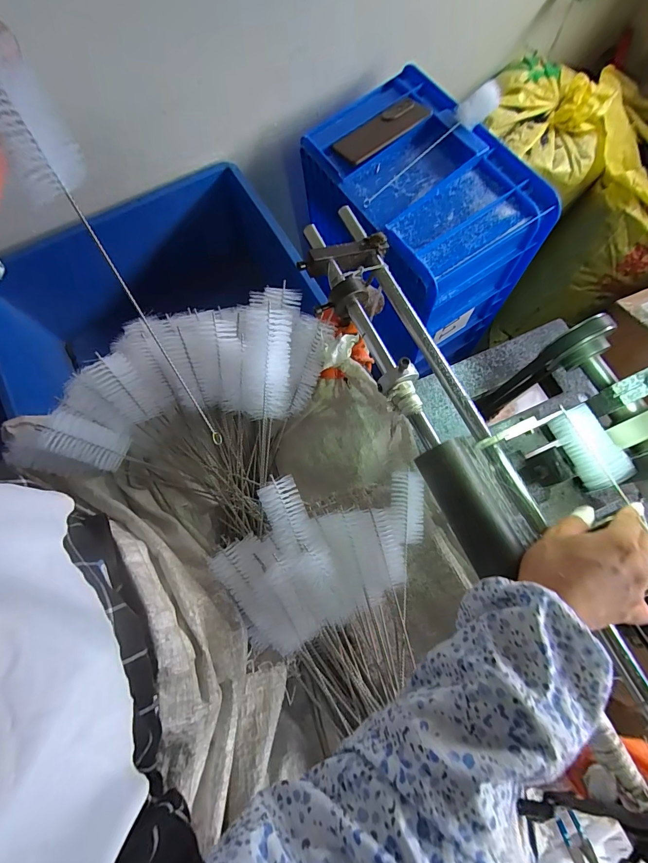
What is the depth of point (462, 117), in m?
0.62
